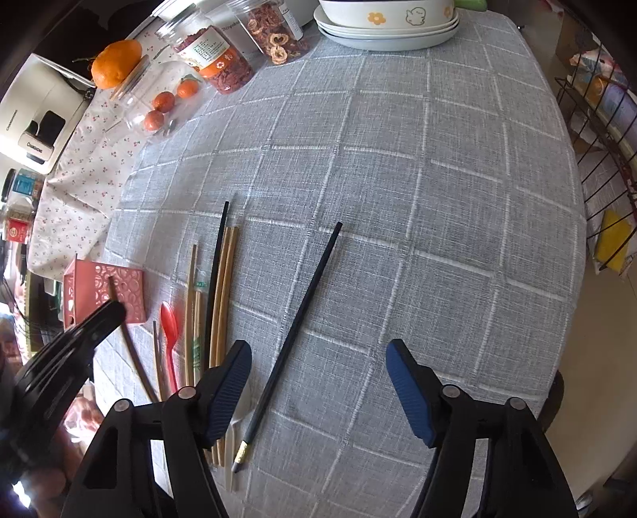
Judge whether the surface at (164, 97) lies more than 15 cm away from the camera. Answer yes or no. yes
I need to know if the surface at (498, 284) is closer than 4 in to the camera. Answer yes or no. no
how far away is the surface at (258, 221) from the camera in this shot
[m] 0.197 m.
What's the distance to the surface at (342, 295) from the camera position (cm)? 16.8 cm from the camera.
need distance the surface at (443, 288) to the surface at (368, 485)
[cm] Estimated: 16.4 cm.
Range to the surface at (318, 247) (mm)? I'd estimate 177 mm.
